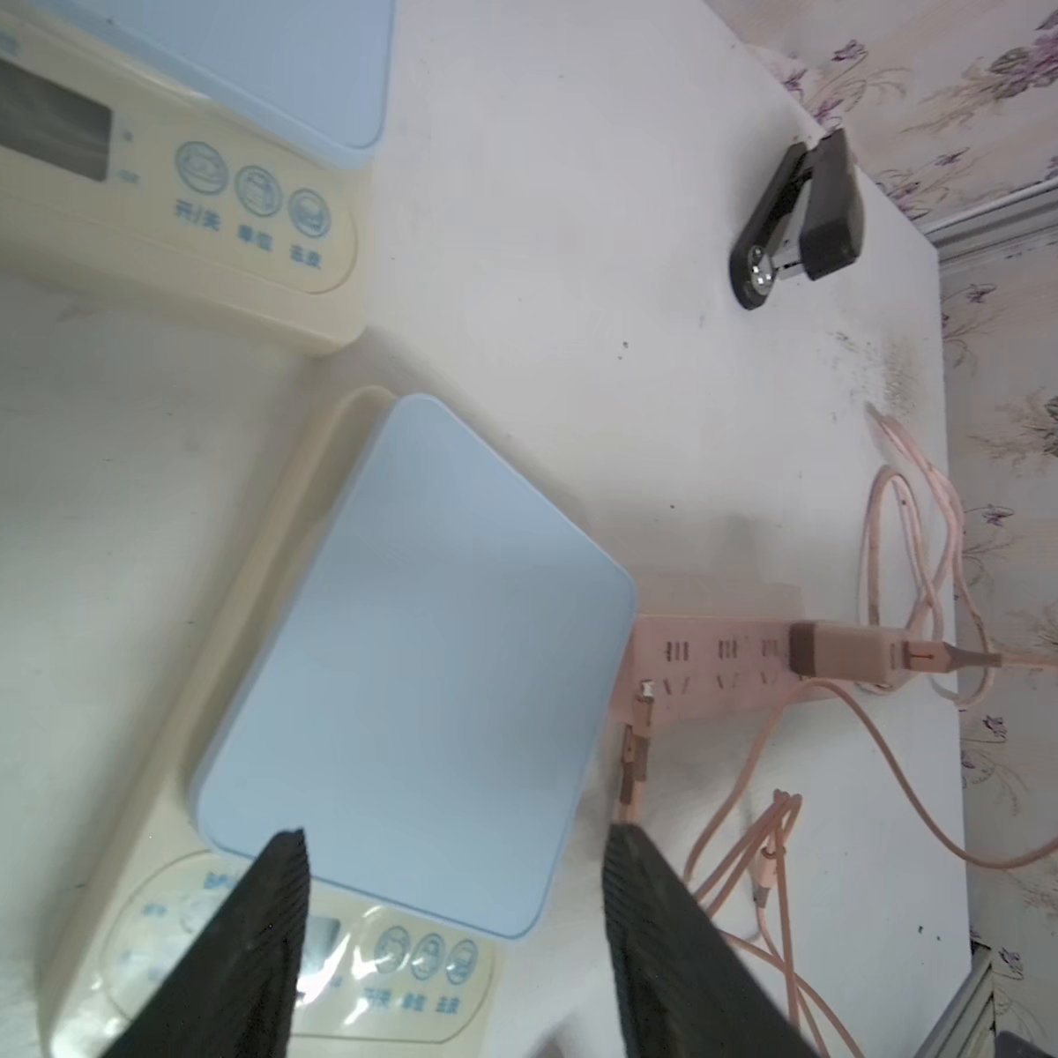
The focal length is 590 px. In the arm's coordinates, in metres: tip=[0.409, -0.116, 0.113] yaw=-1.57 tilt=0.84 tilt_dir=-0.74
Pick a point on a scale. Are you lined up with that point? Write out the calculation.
Scale: pixel (387, 718)
Where the gripper would land if lowered vertically: (301, 763)
Error right in the image ≈ 0.024 m
Error up in the image ≈ 0.007 m
Image right, in the arm's axes = (cos(yaw), sin(yaw)) = (cos(-1.57), sin(-1.57)) = (0.001, -1.000)
Image up, in the arm's axes = (-sin(yaw), cos(yaw)) = (1.000, 0.001)
Move = error right × image right + error up × image up = 0.024 × (0.001, -1.000) + 0.007 × (1.000, 0.001) = (0.007, -0.024) m
Goal = tip + move = (0.409, -0.116) + (0.007, -0.024) = (0.416, -0.140) m
Distance to move = √(0.007² + (-0.024)²) = 0.025 m
Lined up (within 0.02 m)? 0.025 ≥ 0.02, so no
